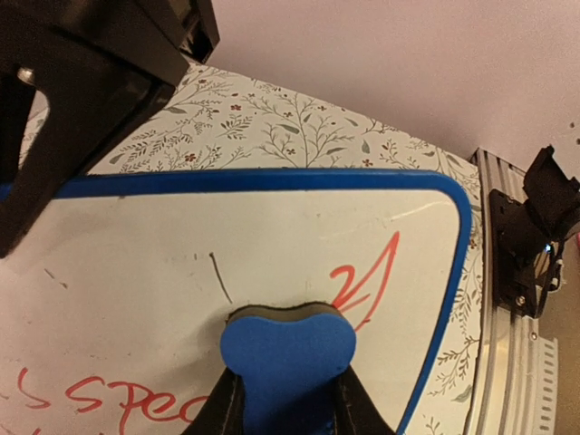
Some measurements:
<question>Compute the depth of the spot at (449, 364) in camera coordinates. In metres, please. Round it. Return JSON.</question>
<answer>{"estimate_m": 0.24}</answer>
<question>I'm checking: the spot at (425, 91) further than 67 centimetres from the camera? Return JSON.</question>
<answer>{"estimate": false}</answer>
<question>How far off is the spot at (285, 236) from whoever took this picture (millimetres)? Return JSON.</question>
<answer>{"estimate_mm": 87}</answer>
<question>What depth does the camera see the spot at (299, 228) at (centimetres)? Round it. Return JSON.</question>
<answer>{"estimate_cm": 9}</answer>
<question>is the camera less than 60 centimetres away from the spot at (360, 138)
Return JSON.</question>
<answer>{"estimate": true}</answer>
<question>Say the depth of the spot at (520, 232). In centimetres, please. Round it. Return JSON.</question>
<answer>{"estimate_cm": 30}</answer>
